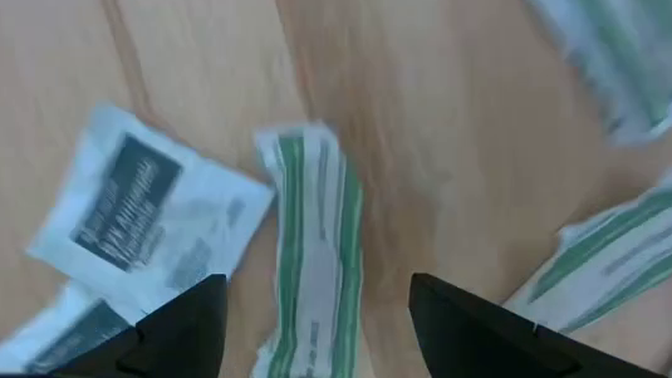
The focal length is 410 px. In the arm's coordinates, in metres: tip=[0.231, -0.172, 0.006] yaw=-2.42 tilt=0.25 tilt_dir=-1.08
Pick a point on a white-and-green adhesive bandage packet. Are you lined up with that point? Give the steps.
White-and-green adhesive bandage packet: pixel (308, 352)
Spot straight below the gripper: (312, 278)
Offset right in the picture ≈ -0.001 m
Offset up in the picture ≈ -0.023 m
Picture right, in the arm's axes = (cos(yaw), sin(yaw)) = (cos(-2.42), sin(-2.42)) = (-0.751, -0.661)
Picture up, in the arm's axes = (-sin(yaw), cos(yaw)) = (0.661, -0.751)
Move = offset right · picture right + offset up · picture up = -0.001 · (-0.751, -0.661) + (-0.023) · (0.661, -0.751) = (-0.014, 0.018) m
Target = tip + move = (0.231, -0.172) + (-0.014, 0.018) = (0.217, -0.154) m
Length of the move = √((-0.014)² + 0.018²) = 0.023 m
Lined up (within 0.02 m)? 0.023 ≥ 0.02, so no
